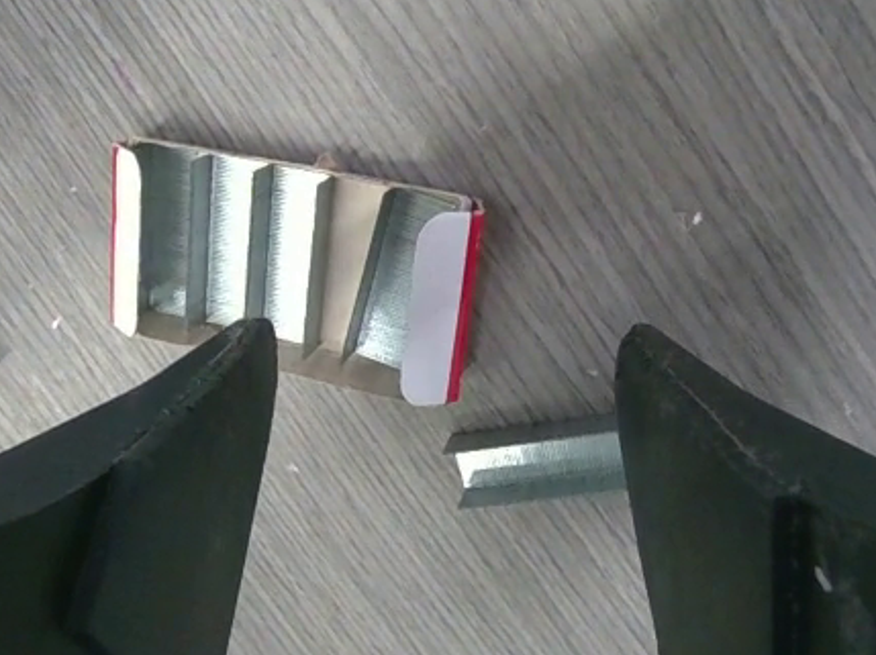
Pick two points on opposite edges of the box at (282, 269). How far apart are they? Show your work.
Real size ≈ 7.0 cm
Opposite edges: (113, 236), (470, 306)
Size in pixels = √((470 − 113)² + (306 − 236)²) = 364 px
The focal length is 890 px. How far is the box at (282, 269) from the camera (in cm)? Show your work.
Depth = focal length × real size ÷ size in pixels = 890 × 7.0 ÷ 364 = 17.1 cm
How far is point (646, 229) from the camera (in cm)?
15.8
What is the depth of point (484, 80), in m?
0.157
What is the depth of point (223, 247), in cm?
17.6
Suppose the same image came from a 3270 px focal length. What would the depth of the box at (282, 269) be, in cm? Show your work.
Depth = focal length × real size ÷ size in pixels = 3270 × 7.0 ÷ 364 = 62.9 cm
